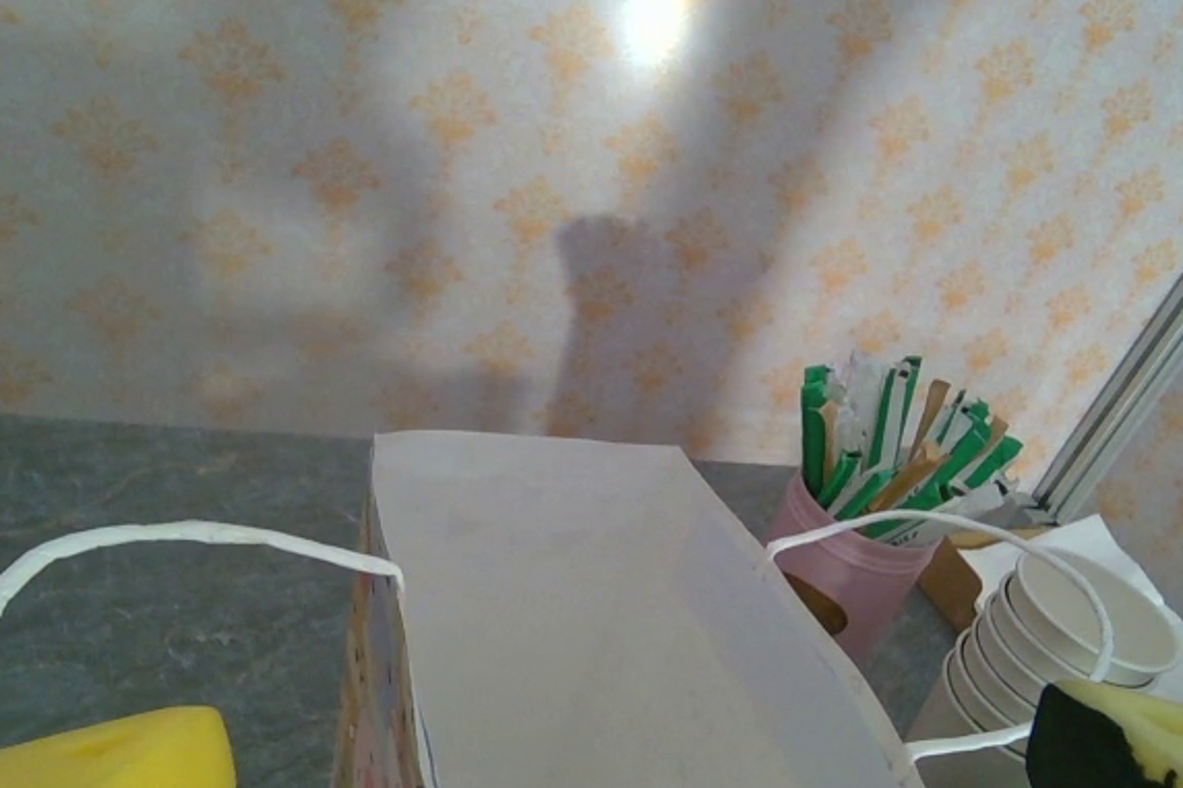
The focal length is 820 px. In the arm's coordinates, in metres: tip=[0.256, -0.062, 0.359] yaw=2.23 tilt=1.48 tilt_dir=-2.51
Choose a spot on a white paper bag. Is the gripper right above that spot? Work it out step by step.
White paper bag: pixel (586, 691)
Going straight down, the gripper lands: below the image
Offset right in the image ≈ 0.046 m
Offset up in the image ≈ 0.193 m
Image right, in the arm's axes = (cos(yaw), sin(yaw)) = (cos(2.23), sin(2.23)) = (-0.612, 0.790)
Image up, in the arm's axes = (-sin(yaw), cos(yaw)) = (-0.790, -0.612)
Move = offset right * image right + offset up * image up = 0.046 * (-0.612, 0.790) + 0.193 * (-0.790, -0.612) = (-0.181, -0.082) m
Target = tip + move = (0.256, -0.062) + (-0.181, -0.082) = (0.075, -0.144) m
Length of the move = sqrt((-0.181)^2 + (-0.082)^2) = 0.199 m
Lined up (within 0.02 m)? 0.199 >= 0.02, so no
